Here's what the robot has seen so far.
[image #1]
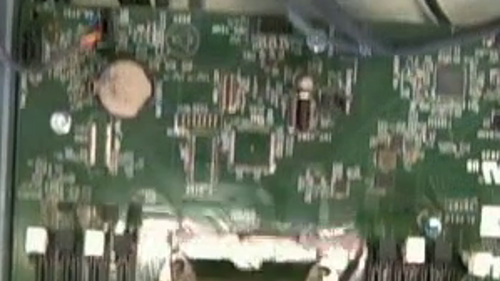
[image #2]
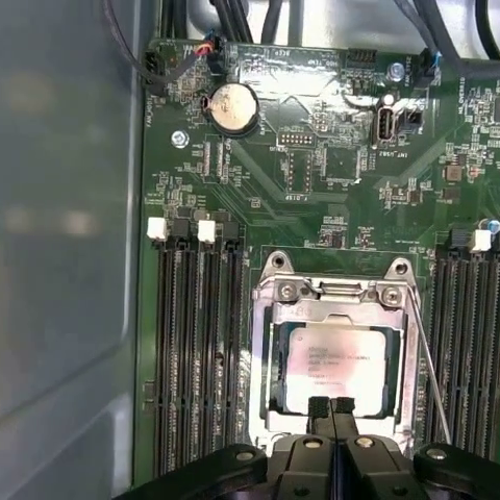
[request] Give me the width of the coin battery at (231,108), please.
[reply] 0.022 m
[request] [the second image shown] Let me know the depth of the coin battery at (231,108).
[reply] 0.177 m
